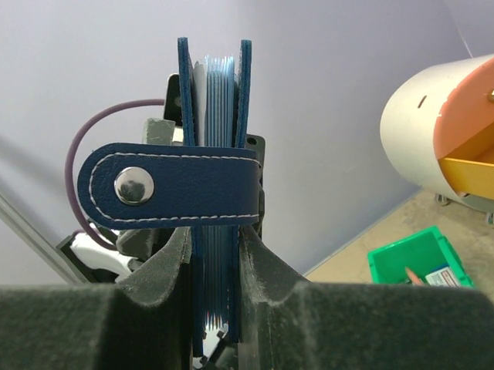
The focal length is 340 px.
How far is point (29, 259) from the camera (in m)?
0.933
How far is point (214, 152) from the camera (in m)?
0.095
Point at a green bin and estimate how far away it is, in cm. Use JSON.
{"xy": [424, 252], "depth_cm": 54.9}
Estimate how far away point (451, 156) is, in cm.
50.4
